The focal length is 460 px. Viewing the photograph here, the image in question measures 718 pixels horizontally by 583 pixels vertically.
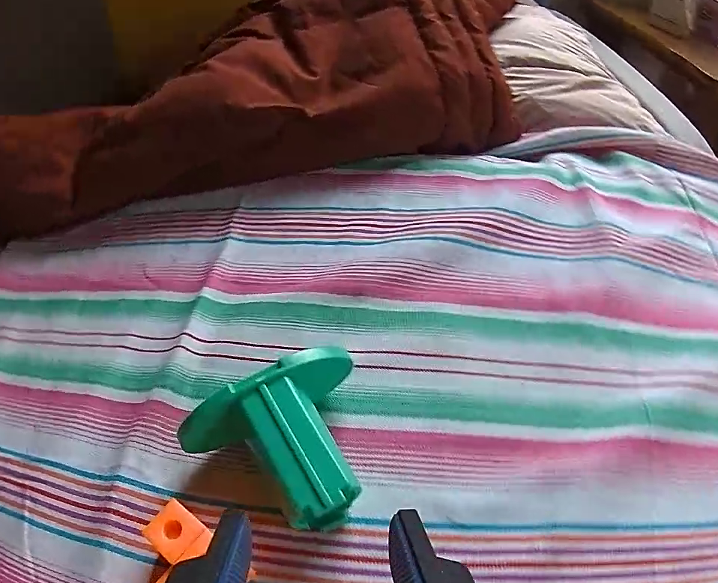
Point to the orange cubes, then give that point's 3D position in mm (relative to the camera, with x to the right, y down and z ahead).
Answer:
[175, 535], at (-67, 87, 140)

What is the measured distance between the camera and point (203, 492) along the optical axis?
6.48 inches

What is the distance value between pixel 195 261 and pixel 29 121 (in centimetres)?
19.7

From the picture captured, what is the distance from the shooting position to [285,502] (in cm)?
14.4

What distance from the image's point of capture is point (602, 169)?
0.31 metres

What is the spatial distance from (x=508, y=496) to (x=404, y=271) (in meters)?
0.12

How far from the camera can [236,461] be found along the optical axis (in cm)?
17.4

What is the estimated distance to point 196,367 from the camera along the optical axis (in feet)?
0.67

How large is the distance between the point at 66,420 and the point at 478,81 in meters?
0.34

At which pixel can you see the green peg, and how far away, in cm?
(288, 434), 14.9 cm

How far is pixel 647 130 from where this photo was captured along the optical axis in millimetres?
342

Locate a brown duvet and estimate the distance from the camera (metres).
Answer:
(291, 70), 0.296 metres

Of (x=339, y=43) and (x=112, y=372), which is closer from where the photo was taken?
(x=112, y=372)

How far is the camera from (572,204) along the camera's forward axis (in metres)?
0.27

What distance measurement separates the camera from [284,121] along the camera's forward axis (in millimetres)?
277

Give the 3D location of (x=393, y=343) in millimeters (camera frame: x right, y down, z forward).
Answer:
(16, 24, 210)

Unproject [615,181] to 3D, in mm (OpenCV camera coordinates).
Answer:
(187, -90, 296)

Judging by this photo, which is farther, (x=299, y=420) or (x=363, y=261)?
(x=363, y=261)

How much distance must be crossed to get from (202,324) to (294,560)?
0.408 ft

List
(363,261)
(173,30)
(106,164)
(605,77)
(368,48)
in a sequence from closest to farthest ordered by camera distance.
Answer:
(363,261) → (106,164) → (368,48) → (605,77) → (173,30)
